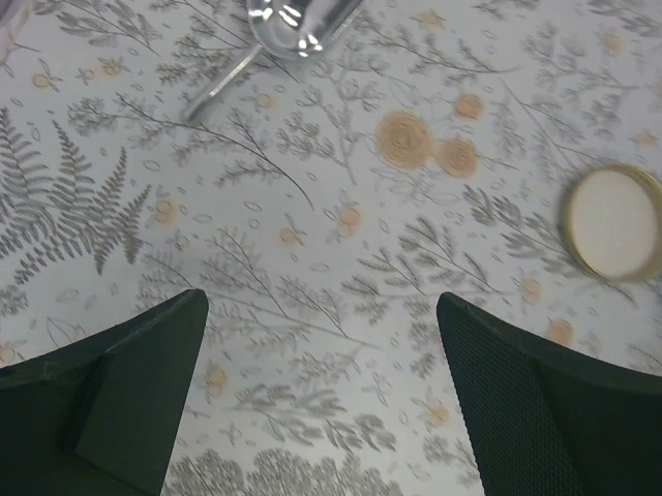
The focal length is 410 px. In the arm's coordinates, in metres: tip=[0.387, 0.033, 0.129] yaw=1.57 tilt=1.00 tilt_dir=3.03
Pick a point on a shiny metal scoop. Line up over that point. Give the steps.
Shiny metal scoop: at (293, 30)
Going straight down, the gripper lands at: (290, 299)
Gap right in the picture ≈ -0.004 m
Gap up in the picture ≈ 0.169 m
Picture right, in the arm's axes = (cos(yaw), sin(yaw)) = (cos(1.57), sin(1.57)) = (0.001, 1.000)
Picture up, in the arm's axes = (-sin(yaw), cos(yaw)) = (-1.000, 0.001)
Move = gap right · picture right + gap up · picture up = -0.004 · (0.001, 1.000) + 0.169 · (-1.000, 0.001) = (-0.169, -0.004) m
New position = tip + move = (0.387, 0.033) + (-0.169, -0.004) = (0.218, 0.029) m
Length of the move = √((-0.169)² + (-0.004)²) = 0.169 m
Lined up before moving (within 0.02 m)? 0.169 ≥ 0.02, so no
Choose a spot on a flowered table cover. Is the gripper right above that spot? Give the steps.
Flowered table cover: at (380, 175)
Going straight down, the gripper lands at: (290, 299)
Gap right in the picture ≈ 0.058 m
Gap up in the picture ≈ 0.083 m
Picture right, in the arm's axes = (cos(yaw), sin(yaw)) = (cos(1.57), sin(1.57)) = (0.001, 1.000)
Picture up, in the arm's axes = (-sin(yaw), cos(yaw)) = (-1.000, 0.001)
Move = gap right · picture right + gap up · picture up = 0.058 · (0.001, 1.000) + 0.083 · (-1.000, 0.001) = (-0.083, 0.058) m
New position = tip + move = (0.387, 0.033) + (-0.083, 0.058) = (0.304, 0.091) m
Length of the move = √((-0.083)² + 0.058²) = 0.101 m
Lined up (within 0.02 m)? 0.101 ≥ 0.02, so no
